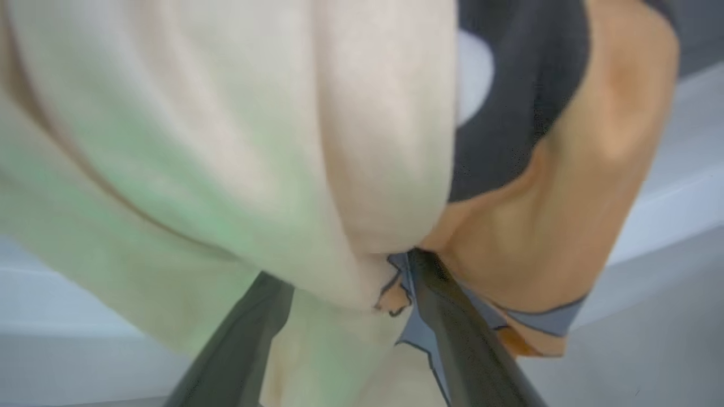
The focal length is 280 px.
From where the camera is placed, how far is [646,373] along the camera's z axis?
327mm

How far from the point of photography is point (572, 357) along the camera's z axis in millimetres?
329

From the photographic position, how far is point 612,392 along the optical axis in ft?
1.011

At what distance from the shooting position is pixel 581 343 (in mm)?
342
